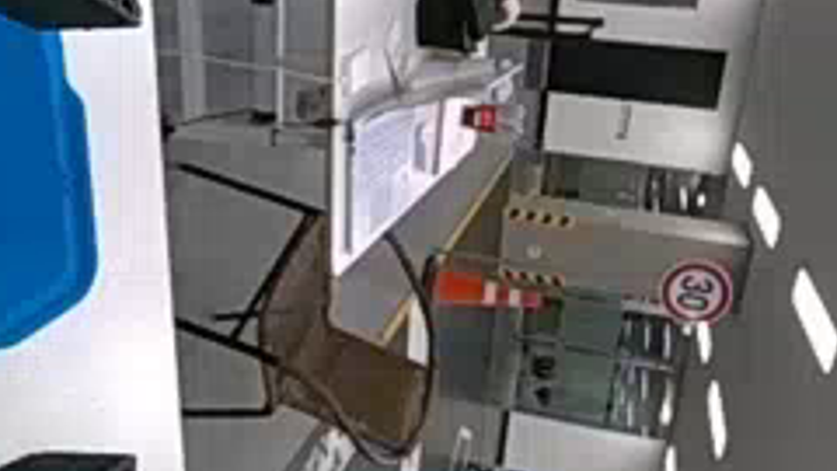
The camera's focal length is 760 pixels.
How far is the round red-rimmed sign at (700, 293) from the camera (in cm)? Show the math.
Physical span ≈ 45.8 cm
Endpoints: (660, 293), (734, 293)
Span in pixels = 734 - 660 = 74 px
Depth = focal length · physical span / span in pixels = 760 · 45.8 / 74 = 470.4 cm
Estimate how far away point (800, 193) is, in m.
6.176
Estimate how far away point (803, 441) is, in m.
5.072
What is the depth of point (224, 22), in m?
2.198
